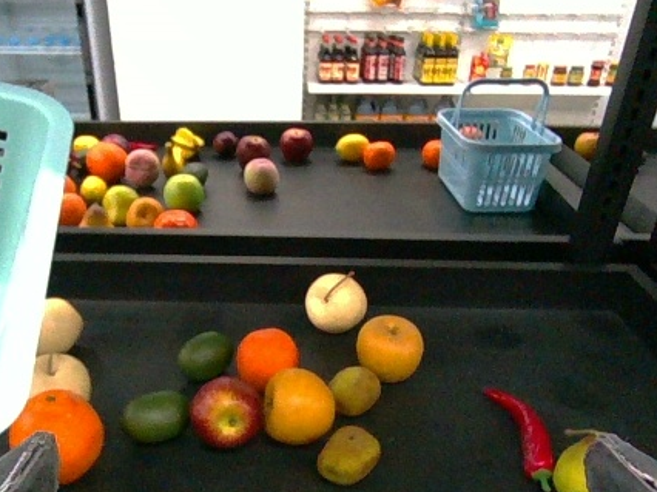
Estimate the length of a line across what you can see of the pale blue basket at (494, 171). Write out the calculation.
True size ≈ 26.3 cm
Opposite edges: (441, 145), (560, 145)
Size in the image = 560 - 441 = 119 px
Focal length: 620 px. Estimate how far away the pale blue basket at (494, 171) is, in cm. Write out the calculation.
Depth = focal length × true size / size in the image = 620 × 26.3 / 119 = 137.0 cm
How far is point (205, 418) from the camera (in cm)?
66.0
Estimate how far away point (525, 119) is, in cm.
147.0
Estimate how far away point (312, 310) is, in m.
0.885
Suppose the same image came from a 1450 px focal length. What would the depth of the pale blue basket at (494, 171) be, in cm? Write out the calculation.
Depth = focal length × true size / size in the image = 1450 × 26.3 / 119 = 320.5 cm
